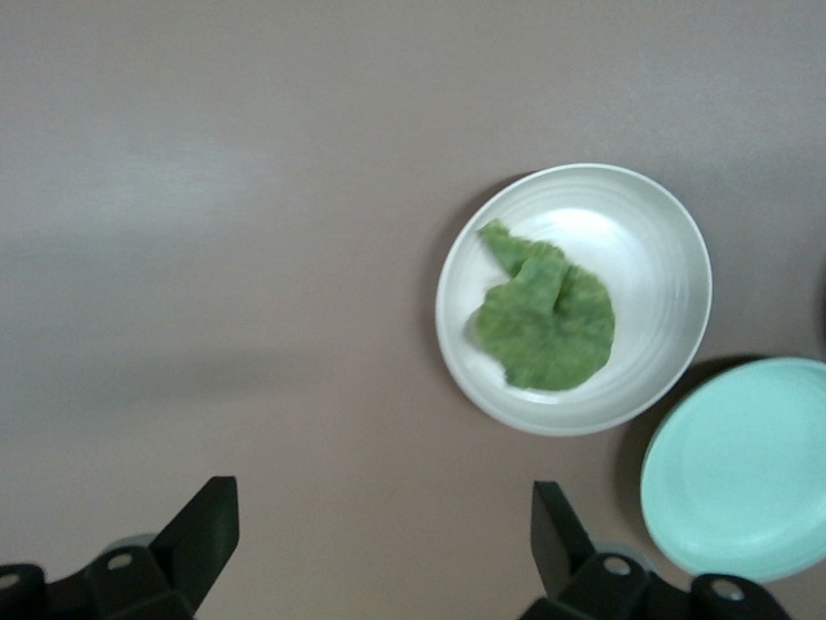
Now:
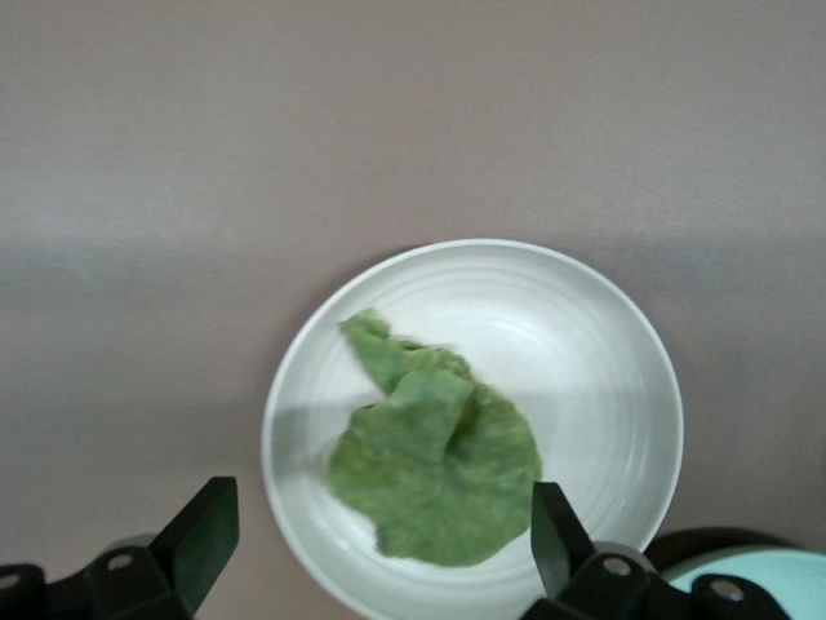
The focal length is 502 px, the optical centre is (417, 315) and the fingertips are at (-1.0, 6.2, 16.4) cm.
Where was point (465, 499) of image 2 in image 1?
[567, 342]
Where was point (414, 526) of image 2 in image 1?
[533, 363]
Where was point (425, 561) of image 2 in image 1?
[539, 389]
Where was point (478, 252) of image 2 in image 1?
[569, 173]
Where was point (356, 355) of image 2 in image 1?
[490, 251]
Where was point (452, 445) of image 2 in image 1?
[556, 306]
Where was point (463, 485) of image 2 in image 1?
[565, 332]
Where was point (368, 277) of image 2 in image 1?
[499, 196]
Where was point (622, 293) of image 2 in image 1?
[668, 193]
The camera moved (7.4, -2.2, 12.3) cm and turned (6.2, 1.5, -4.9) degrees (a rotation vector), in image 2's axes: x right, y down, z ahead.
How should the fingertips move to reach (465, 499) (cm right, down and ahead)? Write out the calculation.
In image 1: (567, 342)
Lens distortion: small
Without the rotation = (567, 342) rotated by (-6.2, -1.5, 4.9) degrees = (549, 409)
Parallax in y = 409 − 499 = -90 px
Pixels from centre = 409 − 315 = 94 px
Depth = (focal length × move down − pixels from centre × move ahead) / parallax = (502 × (-2.2) − 94 × 12.3) / (-90) = (-1104.4 − 1156.2) / (-90) = -2260.6 / (-90) = 25.1 cm
Right of the camera = (x − centre x) × depth / focal length = (465 − 417) × 25.1 / 502 = 2.4 cm
Down from the camera = (y − centre y) × depth / focal length = (499 − 315) × 25.1 / 502 = 9.2 cm
From the fingertips = (right, down, depth) − fingertips = (2.4, 9.2, 25.1) − (-1.0, 6.2, 16.4) = (3.4, 3.0, 8.7) cm
Would closing now pinch that exact spot? no
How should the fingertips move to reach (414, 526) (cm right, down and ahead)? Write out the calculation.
In image 1: (533, 363)
Lens distortion: small
Without the rotation = (533, 363) rotated by (-6.2, -1.5, 4.9) degrees = (514, 427)
Parallax in x = 514 − 414 = 100 px
Pixels from centre = 514 − 417 = 97 px
Depth = (focal length × move right − pixels from centre × move ahead) / parallax = (502 × 7.4 − 97 × 12.3) / 100 = (3714.8 − 1193.1) / 100 = 2521.7 / 100 = 25.2 cm
Right of the camera = (x − centre x) × depth / focal length = (414 − 417) × 25.2 / 502 = -0.2 cm
Down from the camera = (y − centre y) × depth / focal length = (526 − 315) × 25.2 / 502 = 10.6 cm
From the fingertips = (right, down, depth) − fingertips = (-0.2, 10.6, 25.2) − (-1.0, 6.2, 16.4) = (0.8, 4.4, 8.8) cm
Would closing now pinch that exact spot? no
